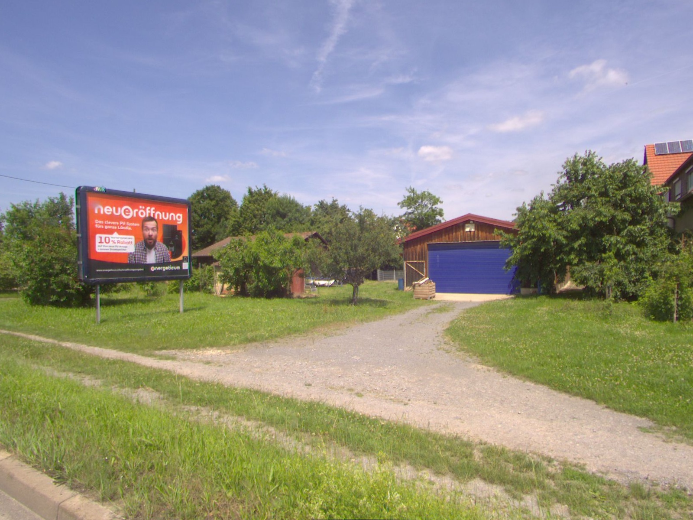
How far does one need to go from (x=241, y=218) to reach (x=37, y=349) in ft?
151

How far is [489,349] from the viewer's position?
9.05 meters

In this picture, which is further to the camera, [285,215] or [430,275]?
[285,215]

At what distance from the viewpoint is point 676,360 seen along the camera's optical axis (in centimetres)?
745

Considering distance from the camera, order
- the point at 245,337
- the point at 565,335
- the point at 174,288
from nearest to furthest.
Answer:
the point at 565,335, the point at 245,337, the point at 174,288

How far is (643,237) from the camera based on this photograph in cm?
1791

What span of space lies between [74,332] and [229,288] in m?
10.8

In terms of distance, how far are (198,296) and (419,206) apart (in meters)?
41.9

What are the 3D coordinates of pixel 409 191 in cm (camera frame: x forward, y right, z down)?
(6214, 924, -960)

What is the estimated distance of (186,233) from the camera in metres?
15.9

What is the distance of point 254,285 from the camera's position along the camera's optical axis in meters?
22.3

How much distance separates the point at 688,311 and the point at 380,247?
11.6m

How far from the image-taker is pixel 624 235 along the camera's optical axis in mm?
18586

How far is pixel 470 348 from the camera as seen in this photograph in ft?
31.4

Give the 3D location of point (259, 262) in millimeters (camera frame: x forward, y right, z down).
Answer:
(20316, -4129, 123)

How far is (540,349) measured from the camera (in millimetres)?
8591

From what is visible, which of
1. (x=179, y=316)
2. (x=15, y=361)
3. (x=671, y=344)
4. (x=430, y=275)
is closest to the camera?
(x=15, y=361)

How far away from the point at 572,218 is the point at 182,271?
670 inches

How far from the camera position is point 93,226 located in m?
13.2

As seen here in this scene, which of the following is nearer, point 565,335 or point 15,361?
point 15,361

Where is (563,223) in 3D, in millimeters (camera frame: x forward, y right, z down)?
(20297, 10466, -1693)

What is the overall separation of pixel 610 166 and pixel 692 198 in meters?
3.51

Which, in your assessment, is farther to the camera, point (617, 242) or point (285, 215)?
point (285, 215)
